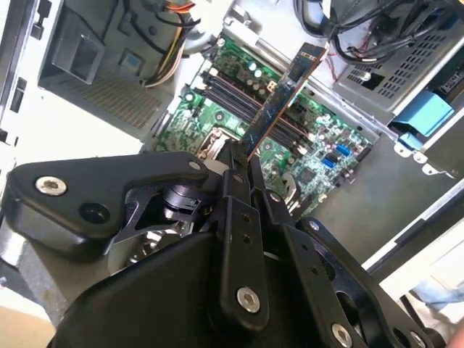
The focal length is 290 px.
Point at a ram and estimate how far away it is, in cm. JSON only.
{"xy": [283, 98], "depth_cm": 14.5}
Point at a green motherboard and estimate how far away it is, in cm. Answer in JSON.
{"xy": [218, 109], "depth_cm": 35.7}
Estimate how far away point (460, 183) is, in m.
0.23
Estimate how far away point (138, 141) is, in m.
0.22
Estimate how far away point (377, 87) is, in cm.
26.8
